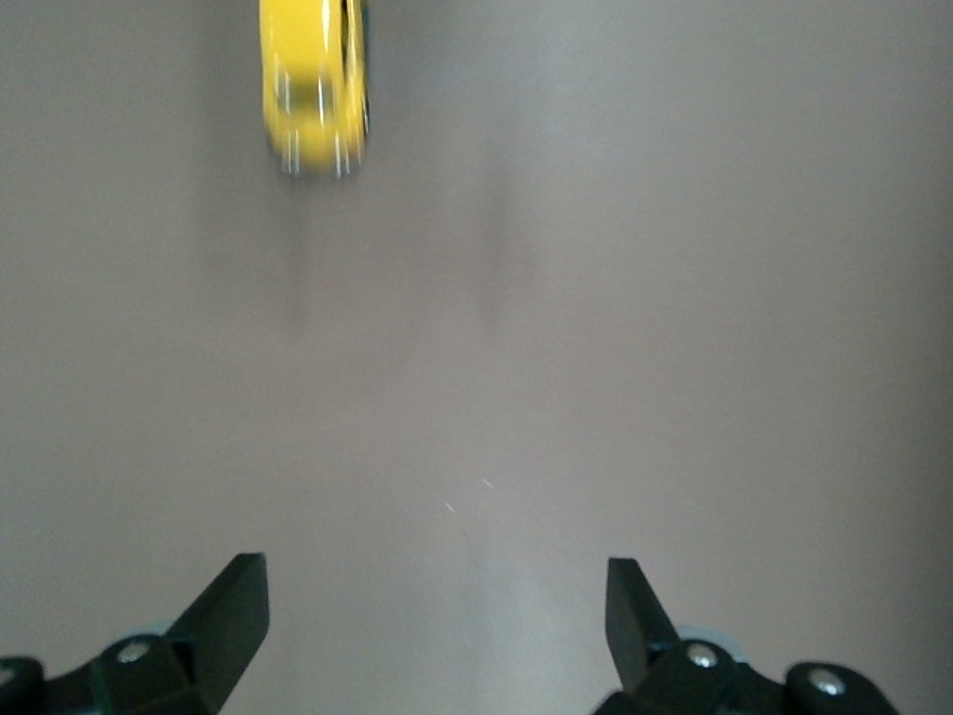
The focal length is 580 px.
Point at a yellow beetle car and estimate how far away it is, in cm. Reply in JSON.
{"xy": [313, 87], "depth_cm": 24.0}
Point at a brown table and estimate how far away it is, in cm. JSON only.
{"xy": [670, 298], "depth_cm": 28.9}
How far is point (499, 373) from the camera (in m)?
0.29
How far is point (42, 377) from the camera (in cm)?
27.9
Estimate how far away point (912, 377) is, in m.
0.30
